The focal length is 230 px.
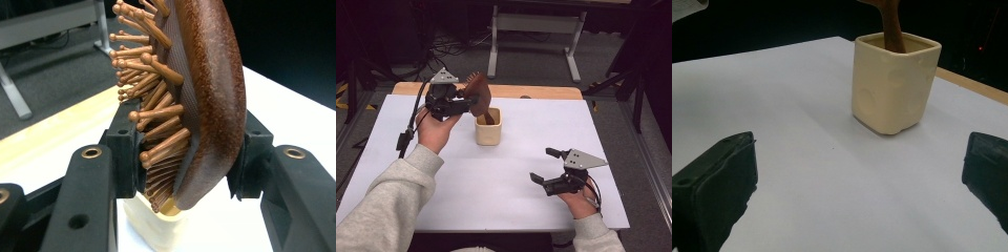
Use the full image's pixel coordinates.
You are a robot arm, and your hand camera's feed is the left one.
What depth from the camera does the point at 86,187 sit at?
0.060 m

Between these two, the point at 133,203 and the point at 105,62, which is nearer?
the point at 133,203

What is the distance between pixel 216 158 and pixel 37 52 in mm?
2008

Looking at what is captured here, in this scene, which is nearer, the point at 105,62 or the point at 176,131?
the point at 176,131

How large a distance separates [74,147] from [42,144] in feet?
0.212

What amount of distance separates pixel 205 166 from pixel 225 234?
252 mm

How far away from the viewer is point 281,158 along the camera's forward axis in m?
0.075

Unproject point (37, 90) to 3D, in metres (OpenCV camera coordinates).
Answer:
(-0.820, -0.221, 1.407)

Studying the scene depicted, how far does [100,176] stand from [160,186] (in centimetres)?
4.3

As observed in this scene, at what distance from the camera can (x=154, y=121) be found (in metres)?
0.093

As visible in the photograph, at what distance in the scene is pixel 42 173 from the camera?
0.333m

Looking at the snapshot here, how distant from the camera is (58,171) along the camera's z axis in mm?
337

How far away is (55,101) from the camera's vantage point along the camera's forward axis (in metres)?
1.355

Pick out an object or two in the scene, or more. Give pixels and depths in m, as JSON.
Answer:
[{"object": "hairbrush", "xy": [204, 99], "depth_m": 0.071}, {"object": "cup", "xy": [151, 229], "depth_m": 0.227}]

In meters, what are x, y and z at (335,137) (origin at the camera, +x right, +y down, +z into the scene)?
(0.304, 0.022, 0.416)

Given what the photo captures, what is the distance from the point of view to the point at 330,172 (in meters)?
0.365

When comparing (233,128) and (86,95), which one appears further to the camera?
(86,95)

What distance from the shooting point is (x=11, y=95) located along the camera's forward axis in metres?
1.316
